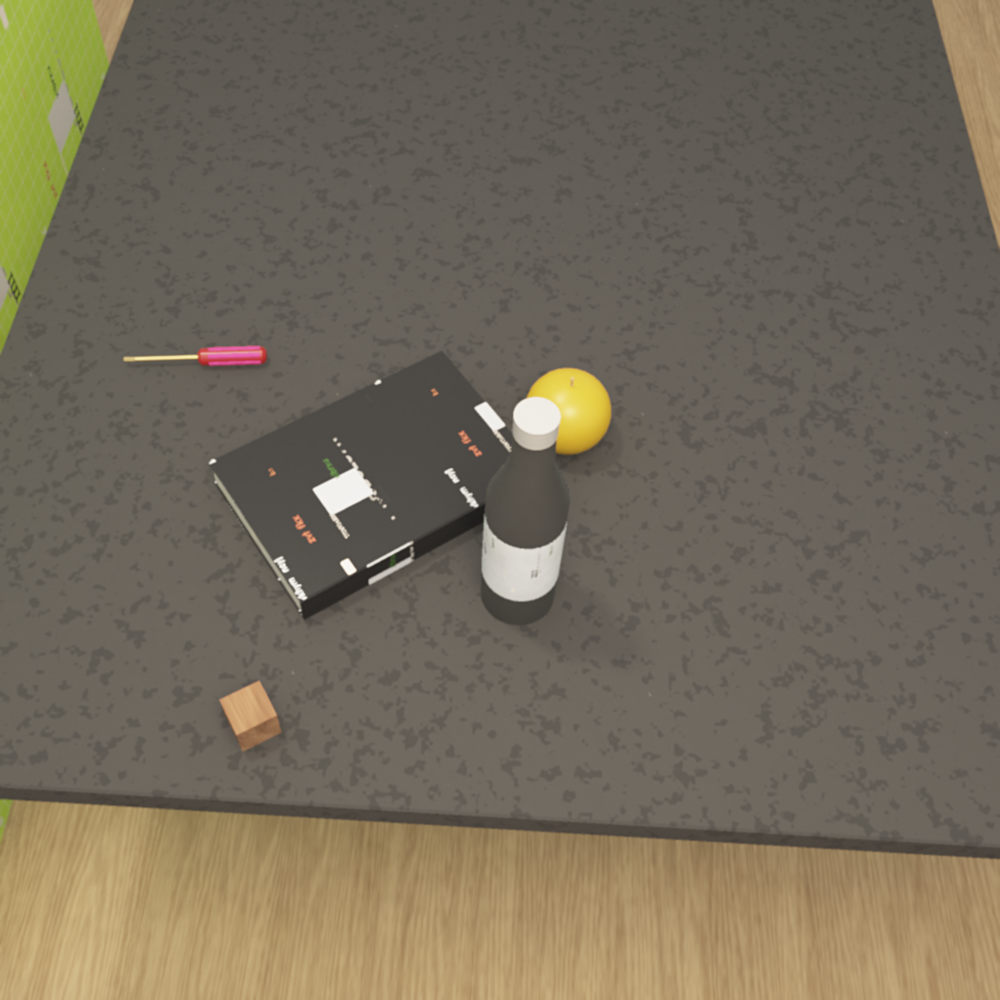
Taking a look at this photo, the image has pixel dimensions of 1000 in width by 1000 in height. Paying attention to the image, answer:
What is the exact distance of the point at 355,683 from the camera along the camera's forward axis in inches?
35.39

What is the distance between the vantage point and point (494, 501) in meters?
0.821

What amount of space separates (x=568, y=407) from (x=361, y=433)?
0.176 meters

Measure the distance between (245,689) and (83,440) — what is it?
0.301 m

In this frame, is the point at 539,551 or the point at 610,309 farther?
the point at 610,309

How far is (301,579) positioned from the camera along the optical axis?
915 mm

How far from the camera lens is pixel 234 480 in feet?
3.162

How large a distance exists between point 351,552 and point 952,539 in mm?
505

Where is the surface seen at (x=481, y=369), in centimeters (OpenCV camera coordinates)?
(-1.7, -12.0, 107.9)

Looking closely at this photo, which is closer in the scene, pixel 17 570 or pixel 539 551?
pixel 539 551

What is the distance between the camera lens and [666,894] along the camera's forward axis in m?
1.462

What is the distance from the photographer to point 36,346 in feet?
3.516

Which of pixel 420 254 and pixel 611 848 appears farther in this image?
pixel 611 848

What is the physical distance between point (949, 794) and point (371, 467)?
514mm

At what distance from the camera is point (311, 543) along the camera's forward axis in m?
0.933

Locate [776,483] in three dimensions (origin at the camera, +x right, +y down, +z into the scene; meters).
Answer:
(0.240, -0.014, 1.021)

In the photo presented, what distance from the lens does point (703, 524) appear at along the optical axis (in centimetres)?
99.4

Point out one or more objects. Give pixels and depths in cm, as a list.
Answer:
- block (250, 716): 84.7 cm
- bottle (525, 520): 81.2 cm
